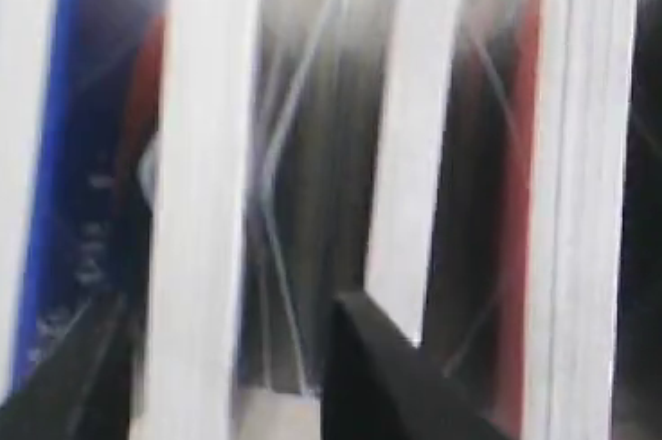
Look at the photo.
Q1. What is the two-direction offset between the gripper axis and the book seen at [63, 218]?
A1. 3.8 cm to the left, 2.0 cm down

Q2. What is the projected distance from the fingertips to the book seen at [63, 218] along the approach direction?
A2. About 8.3 cm

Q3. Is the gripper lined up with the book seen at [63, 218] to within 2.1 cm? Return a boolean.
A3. False

